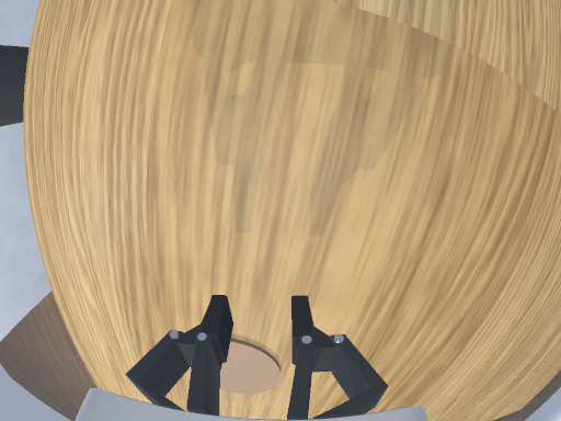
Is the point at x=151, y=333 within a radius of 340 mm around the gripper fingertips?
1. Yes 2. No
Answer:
1.
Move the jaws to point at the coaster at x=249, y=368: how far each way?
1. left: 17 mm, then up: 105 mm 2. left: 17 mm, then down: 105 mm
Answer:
2.
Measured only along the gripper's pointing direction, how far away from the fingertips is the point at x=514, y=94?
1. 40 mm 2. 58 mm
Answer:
1.
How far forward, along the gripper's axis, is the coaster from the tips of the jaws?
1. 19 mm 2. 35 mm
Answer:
1.
